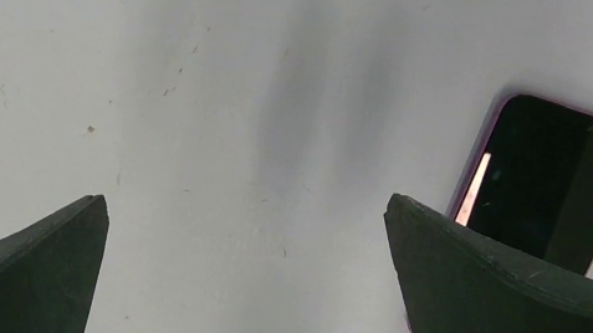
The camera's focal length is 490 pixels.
**Question:** What distance is the phone from the robot's fingertips? Answer in a sentence.
**Answer:** The separation between the fingertips and the phone measures 187 mm.

